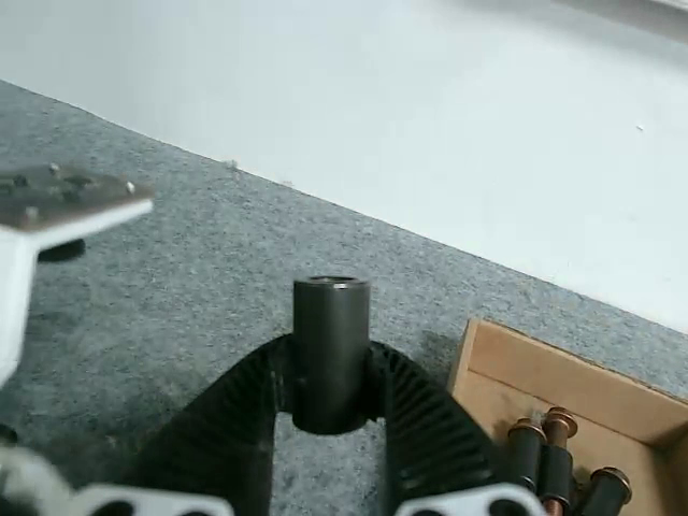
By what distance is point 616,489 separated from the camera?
248 millimetres

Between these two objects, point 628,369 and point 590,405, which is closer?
point 590,405

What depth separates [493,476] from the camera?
8.1 cm

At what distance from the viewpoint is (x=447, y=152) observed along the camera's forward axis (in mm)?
429

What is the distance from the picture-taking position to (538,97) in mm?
391

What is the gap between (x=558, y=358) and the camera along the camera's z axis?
298mm

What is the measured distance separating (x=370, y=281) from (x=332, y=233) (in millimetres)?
70

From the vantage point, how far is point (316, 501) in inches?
8.63

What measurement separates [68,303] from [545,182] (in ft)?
1.211

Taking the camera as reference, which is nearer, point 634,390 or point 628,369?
point 634,390

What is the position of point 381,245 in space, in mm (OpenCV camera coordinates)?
(22, -12, 434)

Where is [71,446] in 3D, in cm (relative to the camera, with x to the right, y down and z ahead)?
(-12.4, 8.2, 21.2)

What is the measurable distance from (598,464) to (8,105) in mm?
581

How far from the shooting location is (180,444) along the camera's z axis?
8.5cm

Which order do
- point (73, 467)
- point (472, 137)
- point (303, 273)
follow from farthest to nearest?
point (472, 137) → point (303, 273) → point (73, 467)

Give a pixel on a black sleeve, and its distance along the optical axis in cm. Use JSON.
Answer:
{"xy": [332, 343], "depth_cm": 11.6}

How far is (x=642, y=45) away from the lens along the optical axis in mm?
357

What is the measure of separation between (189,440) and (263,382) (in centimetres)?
2.2
